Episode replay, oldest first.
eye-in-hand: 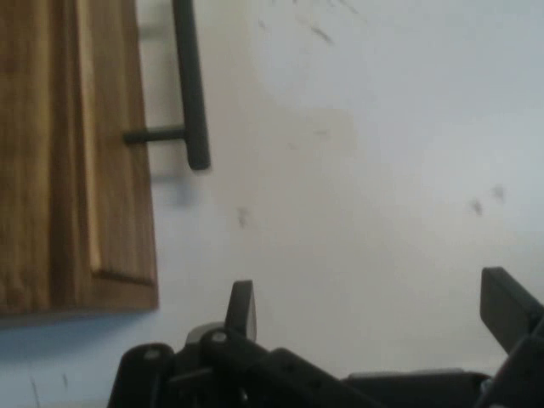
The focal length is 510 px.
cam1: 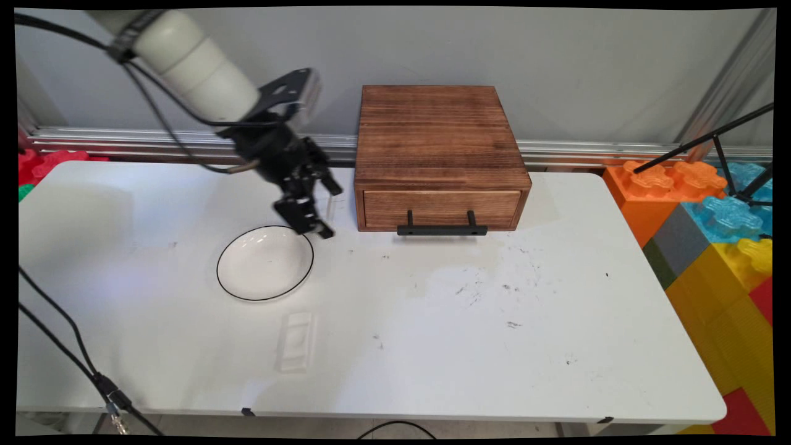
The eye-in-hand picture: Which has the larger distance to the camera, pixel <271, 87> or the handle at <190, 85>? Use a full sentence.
Of the two, pixel <271, 87> and the handle at <190, 85>, the farther is pixel <271, 87>.
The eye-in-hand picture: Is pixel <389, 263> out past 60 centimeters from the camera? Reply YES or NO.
NO
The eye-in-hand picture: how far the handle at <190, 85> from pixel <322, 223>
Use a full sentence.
A string stretched from the handle at <190, 85> to pixel <322, 223> would measure 14.1 centimeters.
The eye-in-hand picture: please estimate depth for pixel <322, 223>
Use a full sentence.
Measured from the camera, pixel <322, 223> is 39.5 centimeters away.
